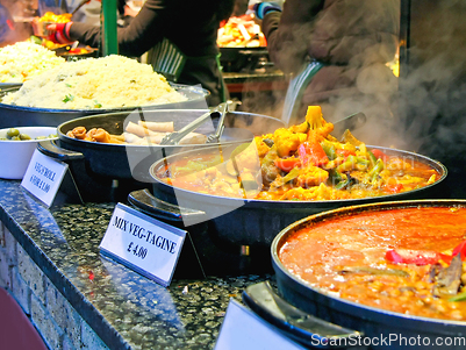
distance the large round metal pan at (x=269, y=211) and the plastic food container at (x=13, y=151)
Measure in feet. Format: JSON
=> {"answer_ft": 2.7}
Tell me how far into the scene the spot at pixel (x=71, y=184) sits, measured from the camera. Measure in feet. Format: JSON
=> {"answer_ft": 5.1}
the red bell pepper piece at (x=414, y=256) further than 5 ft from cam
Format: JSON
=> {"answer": false}
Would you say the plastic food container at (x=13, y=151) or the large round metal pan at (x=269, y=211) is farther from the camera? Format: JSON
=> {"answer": "plastic food container"}
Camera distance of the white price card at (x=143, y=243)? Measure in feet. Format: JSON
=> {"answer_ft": 4.0}
